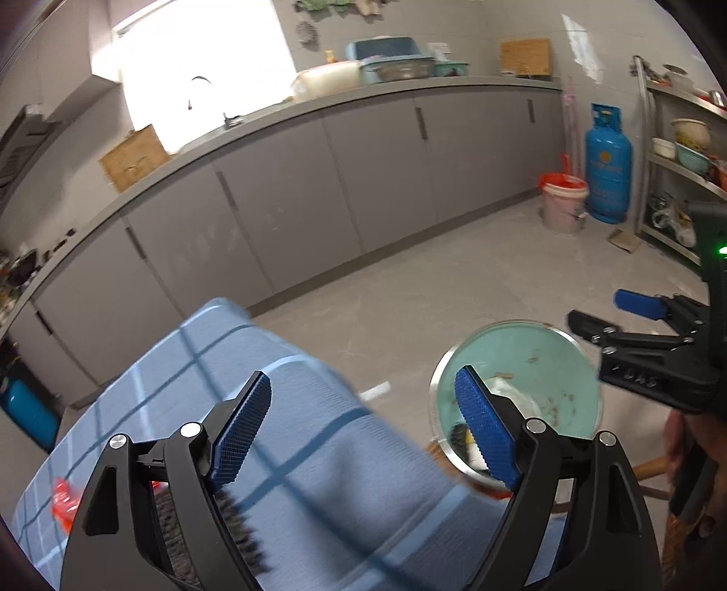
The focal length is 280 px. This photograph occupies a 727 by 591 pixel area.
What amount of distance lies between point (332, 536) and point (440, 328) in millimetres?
840

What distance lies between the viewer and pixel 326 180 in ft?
3.319

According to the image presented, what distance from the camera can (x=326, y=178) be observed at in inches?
39.67

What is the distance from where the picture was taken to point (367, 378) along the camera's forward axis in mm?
841

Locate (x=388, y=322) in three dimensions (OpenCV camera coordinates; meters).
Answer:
(0.103, 0.085, 1.006)

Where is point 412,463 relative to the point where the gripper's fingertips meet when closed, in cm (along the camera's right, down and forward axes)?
(3.6, 7.8, 3.6)

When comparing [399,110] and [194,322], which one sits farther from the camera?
[399,110]

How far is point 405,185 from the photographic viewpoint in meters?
1.138

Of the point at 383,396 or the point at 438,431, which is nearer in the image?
the point at 438,431

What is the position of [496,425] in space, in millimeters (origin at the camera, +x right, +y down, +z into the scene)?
(43, 39, 74)

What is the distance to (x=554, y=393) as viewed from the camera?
33.5 cm

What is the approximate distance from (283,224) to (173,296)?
1.854 feet

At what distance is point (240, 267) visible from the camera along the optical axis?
41.79 inches

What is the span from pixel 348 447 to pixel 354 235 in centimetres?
106.8

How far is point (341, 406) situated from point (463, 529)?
0.138 metres

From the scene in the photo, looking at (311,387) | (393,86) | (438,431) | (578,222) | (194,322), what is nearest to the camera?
(311,387)

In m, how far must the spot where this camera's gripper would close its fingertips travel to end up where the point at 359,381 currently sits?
0.742

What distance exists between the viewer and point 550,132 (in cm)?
123.6

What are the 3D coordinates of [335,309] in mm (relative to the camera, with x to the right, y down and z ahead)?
(-101, 43, 1130)

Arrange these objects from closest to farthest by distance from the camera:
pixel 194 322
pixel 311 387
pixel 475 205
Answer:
1. pixel 311 387
2. pixel 194 322
3. pixel 475 205

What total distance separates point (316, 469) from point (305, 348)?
85.2 cm

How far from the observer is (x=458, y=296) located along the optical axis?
1013 mm

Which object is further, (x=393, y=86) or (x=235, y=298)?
(x=235, y=298)

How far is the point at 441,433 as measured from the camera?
10.55 inches

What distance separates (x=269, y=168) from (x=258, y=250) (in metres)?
0.328

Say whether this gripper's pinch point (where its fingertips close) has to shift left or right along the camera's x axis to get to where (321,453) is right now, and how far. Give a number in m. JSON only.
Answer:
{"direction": "left", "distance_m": 0.029}

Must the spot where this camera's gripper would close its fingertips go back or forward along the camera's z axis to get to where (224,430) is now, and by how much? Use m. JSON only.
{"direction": "back", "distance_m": 0.059}
